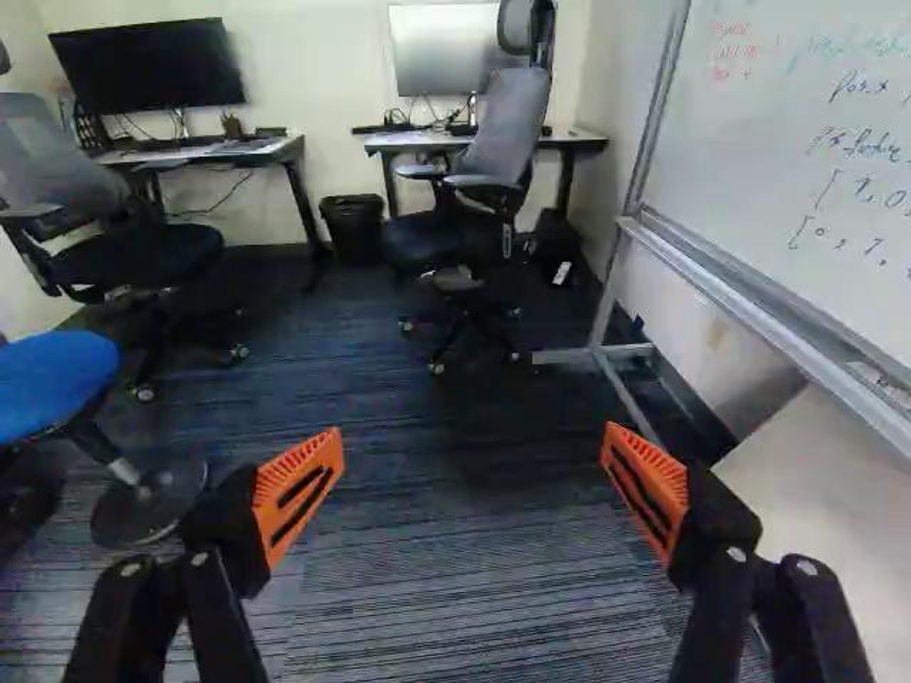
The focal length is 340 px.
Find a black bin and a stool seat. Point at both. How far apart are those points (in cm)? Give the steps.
Black bin: at (352, 216), depth ≈ 209.7 cm
Stool seat: at (77, 369), depth ≈ 69.3 cm
Gap across the image ≈ 89.5 cm
Depth gap = 209.7 - 69.3 = 140.4 cm
Straight-line distance = sqrt(gap across the image^2 + depth gap^2) = sqrt(89.5^2 + 140.4^2) = 166.5 cm
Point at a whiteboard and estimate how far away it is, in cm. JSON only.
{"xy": [783, 157], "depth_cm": 59.7}
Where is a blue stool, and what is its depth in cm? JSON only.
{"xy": [147, 498], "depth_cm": 95.9}
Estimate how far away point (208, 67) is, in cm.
162.2
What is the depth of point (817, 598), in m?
0.089
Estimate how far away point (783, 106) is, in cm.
58.5
